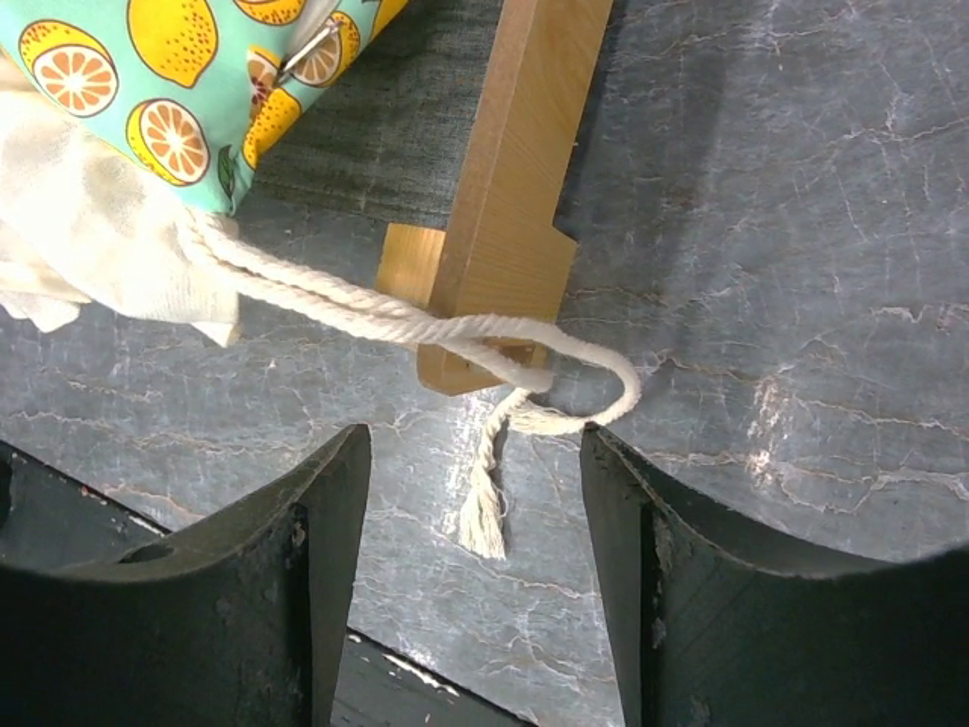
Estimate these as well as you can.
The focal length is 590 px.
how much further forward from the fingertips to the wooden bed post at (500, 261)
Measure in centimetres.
6

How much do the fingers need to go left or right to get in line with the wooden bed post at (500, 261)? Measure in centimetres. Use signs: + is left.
-1

